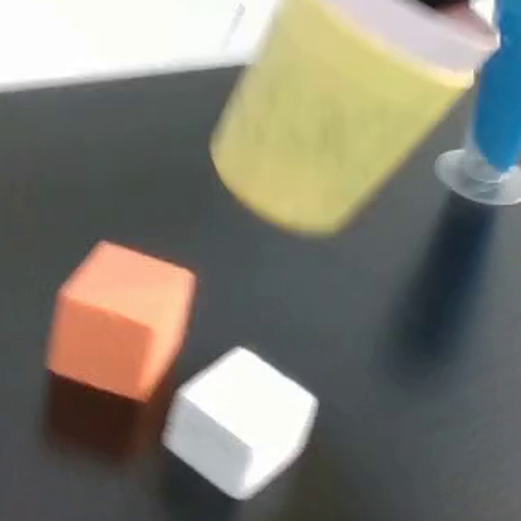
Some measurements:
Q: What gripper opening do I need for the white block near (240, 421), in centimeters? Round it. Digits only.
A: 5
